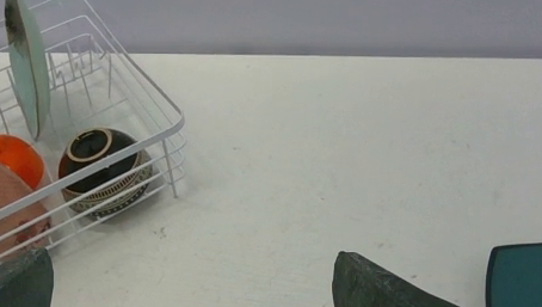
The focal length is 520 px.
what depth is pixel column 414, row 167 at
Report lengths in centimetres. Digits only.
61.2
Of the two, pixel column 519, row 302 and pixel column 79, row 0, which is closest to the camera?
pixel column 519, row 302
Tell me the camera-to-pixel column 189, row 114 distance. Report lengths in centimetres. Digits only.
72.4
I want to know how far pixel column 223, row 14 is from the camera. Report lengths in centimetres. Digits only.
78.7
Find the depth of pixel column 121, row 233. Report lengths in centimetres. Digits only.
57.9
